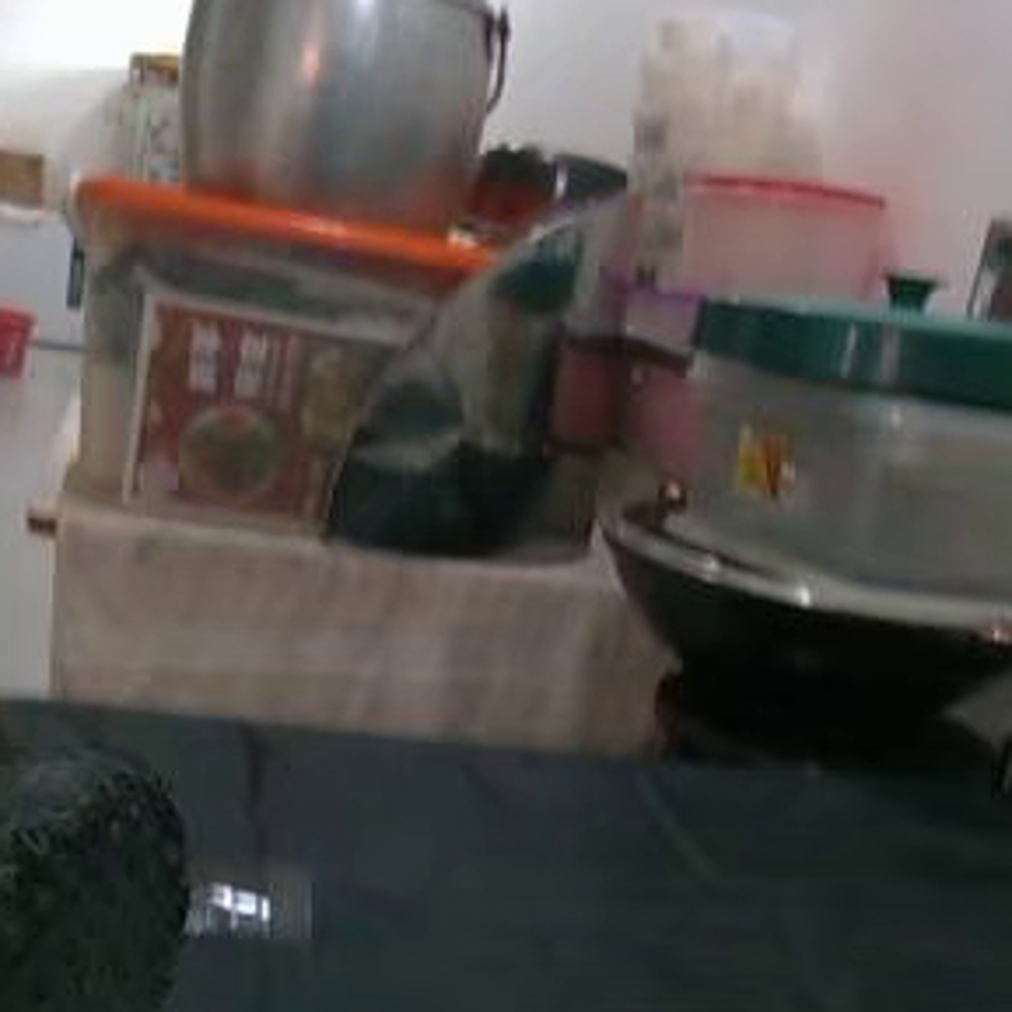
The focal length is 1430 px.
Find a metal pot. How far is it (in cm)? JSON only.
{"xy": [348, 61], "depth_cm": 121.7}
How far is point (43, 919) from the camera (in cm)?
7.8
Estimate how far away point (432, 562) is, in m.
1.254
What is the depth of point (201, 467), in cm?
120.2
